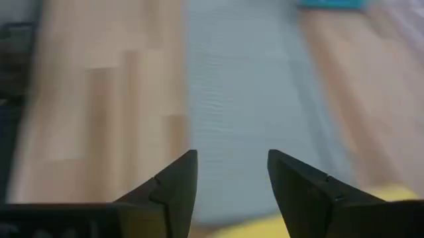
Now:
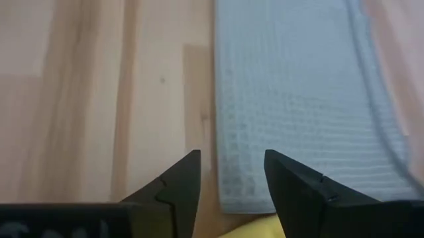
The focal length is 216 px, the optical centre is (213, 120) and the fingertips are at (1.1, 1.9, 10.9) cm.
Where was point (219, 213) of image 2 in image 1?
[198, 223]
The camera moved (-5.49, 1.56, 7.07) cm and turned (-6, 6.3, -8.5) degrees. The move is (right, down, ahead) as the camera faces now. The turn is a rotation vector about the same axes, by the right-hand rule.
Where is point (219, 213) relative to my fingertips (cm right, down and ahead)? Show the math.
In image 1: (198, 223)
Lens distortion: small
Corrected for the turn = (198, 223) rotated by (6, -6.3, 8.5) degrees = (162, 193)
Shift in x = 162 - 219 = -57 px
Pixels from centre = 162 - 213 = -51 px
Depth = (focal length * move right - pixels from centre * move ahead) / shift = (216 * (-5.49) - (-51) * 7.07) / (-57) = (-1185.84 - (-360.57)) / (-57) = -825.27 / (-57) = 14.5 cm
Right of the camera = (x - centre x) * depth / focal length = (219 - 213) * 14.5 / 216 = 0.4 cm
Down from the camera = (y - centre y) * depth / focal length = (213 - 120) * 14.5 / 216 = 6.2 cm
From the fingertips = (right, down, depth) - fingertips = (0.4, 6.2, 14.5) - (1.1, 1.9, 10.9) = (-0.7, 4.3, 3.6) cm
If I closed now, would that point be between the fingertips? no
